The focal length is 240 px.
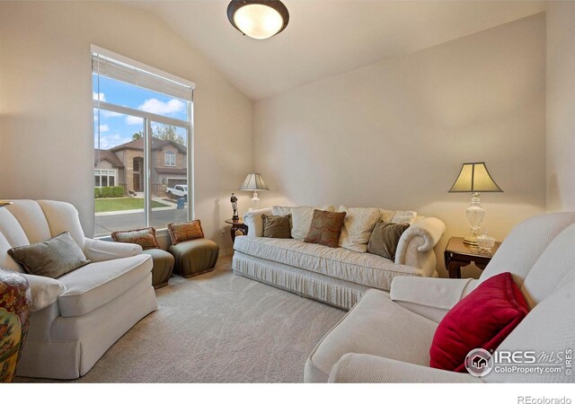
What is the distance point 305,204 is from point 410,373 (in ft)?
9.95

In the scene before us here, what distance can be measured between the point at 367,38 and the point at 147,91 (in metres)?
2.77

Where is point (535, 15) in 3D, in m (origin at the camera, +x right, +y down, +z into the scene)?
(2.17, -1.63, 2.09)

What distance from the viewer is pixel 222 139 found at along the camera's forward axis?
386 centimetres

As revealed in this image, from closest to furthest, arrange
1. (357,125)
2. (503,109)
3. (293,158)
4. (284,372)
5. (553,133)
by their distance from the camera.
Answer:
(284,372) → (553,133) → (503,109) → (357,125) → (293,158)

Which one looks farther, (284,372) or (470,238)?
(470,238)

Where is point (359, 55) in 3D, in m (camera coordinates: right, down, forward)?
(0.88, -1.78, 2.90)

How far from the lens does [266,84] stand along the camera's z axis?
3.78 metres

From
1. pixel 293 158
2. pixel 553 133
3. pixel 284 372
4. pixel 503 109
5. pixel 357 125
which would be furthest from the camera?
pixel 293 158

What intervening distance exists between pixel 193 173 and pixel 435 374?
138 inches

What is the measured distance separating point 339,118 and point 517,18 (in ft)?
6.09

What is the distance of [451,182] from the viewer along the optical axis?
8.34 feet

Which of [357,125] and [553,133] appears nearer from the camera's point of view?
[553,133]

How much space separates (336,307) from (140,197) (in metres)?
2.75

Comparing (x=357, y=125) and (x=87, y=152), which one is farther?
(x=357, y=125)

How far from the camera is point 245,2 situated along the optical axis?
1.71 metres

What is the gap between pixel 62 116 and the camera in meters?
2.40

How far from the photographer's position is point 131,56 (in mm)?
2873

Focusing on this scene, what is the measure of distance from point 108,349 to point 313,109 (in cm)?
344

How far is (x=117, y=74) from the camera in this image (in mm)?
2773

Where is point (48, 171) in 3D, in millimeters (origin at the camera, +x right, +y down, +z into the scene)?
(-2343, -305, 2352)

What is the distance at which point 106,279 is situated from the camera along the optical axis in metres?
1.62

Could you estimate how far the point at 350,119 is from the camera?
3.21 m
